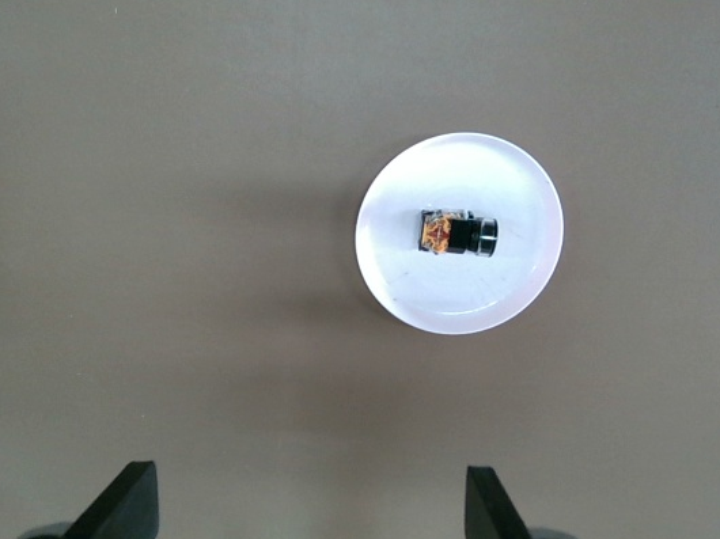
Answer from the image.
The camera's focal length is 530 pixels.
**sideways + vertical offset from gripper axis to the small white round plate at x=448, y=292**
right: 4.2 inches, up: 0.6 inches

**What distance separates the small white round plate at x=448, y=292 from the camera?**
19.9 inches

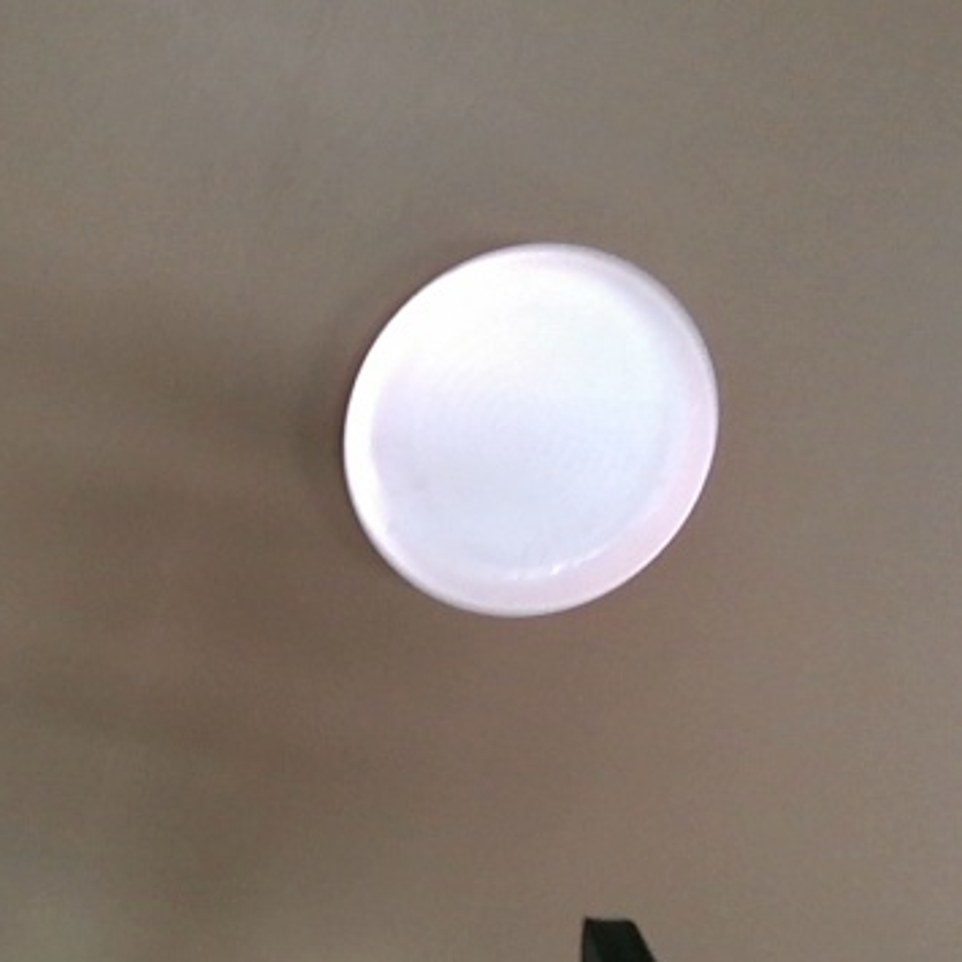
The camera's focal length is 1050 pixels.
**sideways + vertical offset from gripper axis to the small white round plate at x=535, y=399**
right: 4.2 inches, up: 3.8 inches

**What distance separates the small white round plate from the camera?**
20.7 inches

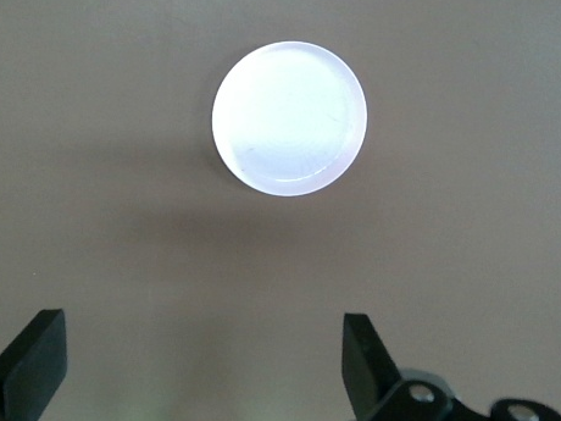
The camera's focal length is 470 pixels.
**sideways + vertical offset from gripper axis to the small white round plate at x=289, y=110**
right: 3.0 inches, up: 2.4 inches

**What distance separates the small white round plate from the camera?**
22.6 inches

